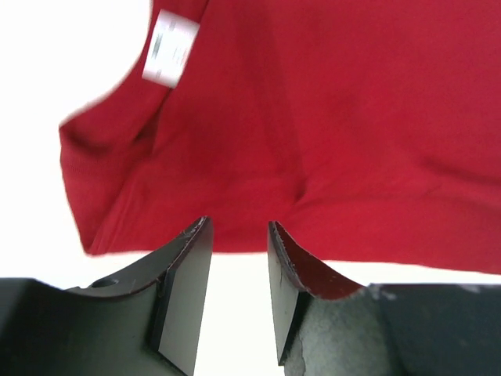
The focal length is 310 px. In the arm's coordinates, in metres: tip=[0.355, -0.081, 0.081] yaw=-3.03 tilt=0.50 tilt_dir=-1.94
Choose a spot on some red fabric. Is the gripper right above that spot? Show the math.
Red fabric: at (341, 121)
Where the gripper would land: (219, 176)
Error right in the picture ≈ 0.081 m
Error up in the picture ≈ 0.034 m
Picture right, in the arm's axes = (cos(yaw), sin(yaw)) = (cos(-3.03), sin(-3.03)) = (-0.994, -0.111)
Picture up, in the arm's axes = (-sin(yaw), cos(yaw)) = (0.111, -0.994)
Move = error right * picture right + error up * picture up = 0.081 * (-0.994, -0.111) + 0.034 * (0.111, -0.994) = (-0.077, -0.043) m
Target = tip + move = (0.355, -0.081) + (-0.077, -0.043) = (0.278, -0.124) m
Length of the move = sqrt((-0.077)^2 + (-0.043)^2) = 0.088 m
Lined up (within 0.02 m)? 0.088 >= 0.02, so no
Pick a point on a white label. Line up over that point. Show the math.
White label: at (174, 33)
Where the gripper would land: (219, 176)
Error right in the picture ≈ -0.021 m
Error up in the picture ≈ 0.085 m
Picture right, in the arm's axes = (cos(yaw), sin(yaw)) = (cos(-3.03), sin(-3.03)) = (-0.994, -0.111)
Picture up, in the arm's axes = (-sin(yaw), cos(yaw)) = (0.111, -0.994)
Move = error right * picture right + error up * picture up = -0.021 * (-0.994, -0.111) + 0.085 * (0.111, -0.994) = (0.030, -0.082) m
Target = tip + move = (0.355, -0.081) + (0.030, -0.082) = (0.385, -0.163) m
Length of the move = sqrt(0.030^2 + (-0.082)^2) = 0.087 m
Lined up before moving (within 0.02 m)? 0.087 >= 0.02, so no
